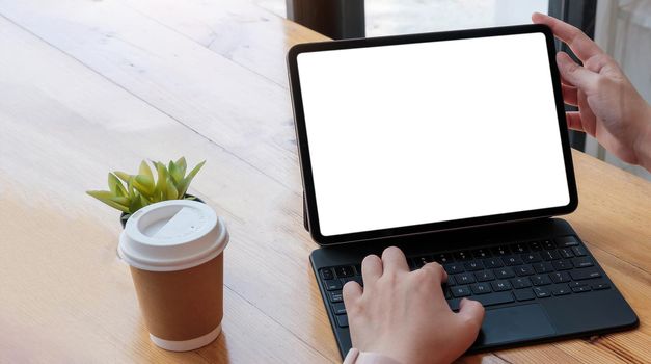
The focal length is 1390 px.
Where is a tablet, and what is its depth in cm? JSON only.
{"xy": [431, 131], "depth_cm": 125.7}
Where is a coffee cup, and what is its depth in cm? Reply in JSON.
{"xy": [178, 270], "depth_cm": 110.0}
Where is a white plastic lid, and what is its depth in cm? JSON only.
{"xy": [172, 236], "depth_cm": 110.7}
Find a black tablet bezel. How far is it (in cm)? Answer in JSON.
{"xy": [441, 224], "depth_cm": 125.2}
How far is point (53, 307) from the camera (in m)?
1.20
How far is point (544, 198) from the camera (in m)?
1.27
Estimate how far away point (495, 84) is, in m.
1.27
